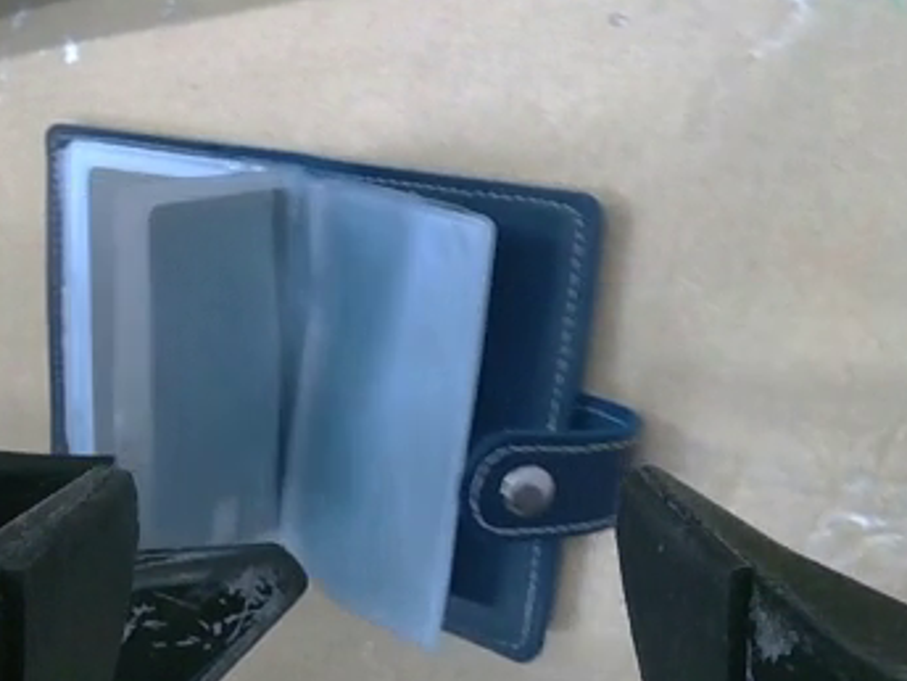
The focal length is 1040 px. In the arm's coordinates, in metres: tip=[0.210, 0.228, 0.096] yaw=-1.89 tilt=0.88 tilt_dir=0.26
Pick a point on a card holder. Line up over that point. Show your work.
Card holder: pixel (528, 460)
Spot straight below the gripper: (592, 394)
Error right in the image ≈ -0.002 m
Error up in the image ≈ -0.009 m
Image right, in the arm's axes = (cos(yaw), sin(yaw)) = (cos(-1.89), sin(-1.89)) = (-0.314, -0.949)
Image up, in the arm's axes = (-sin(yaw), cos(yaw)) = (0.949, -0.314)
Move = error right × image right + error up × image up = -0.002 × (-0.314, -0.949) + (-0.009) × (0.949, -0.314) = (-0.008, 0.005) m
Target = tip + move = (0.210, 0.228) + (-0.008, 0.005) = (0.202, 0.233) m
Length of the move = √((-0.008)² + 0.005²) = 0.009 m
Already lined up (within 0.02 m)? 0.009 < 0.02, so yes
